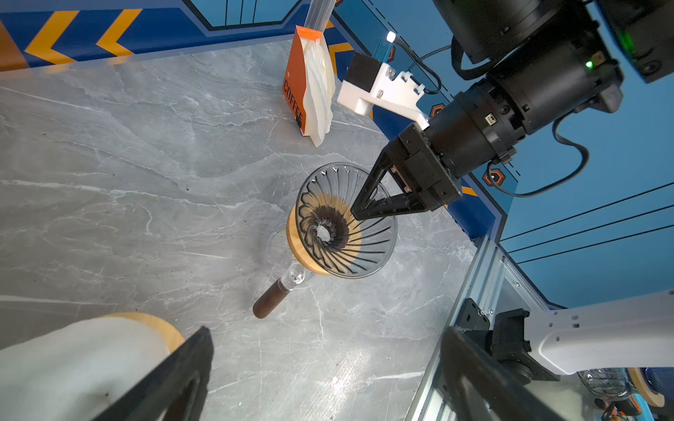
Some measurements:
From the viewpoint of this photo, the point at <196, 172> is 374 mm away.
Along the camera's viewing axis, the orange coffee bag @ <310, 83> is 428 mm out.
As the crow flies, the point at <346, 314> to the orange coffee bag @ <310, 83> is 380 mm.
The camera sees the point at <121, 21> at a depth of 383 mm.
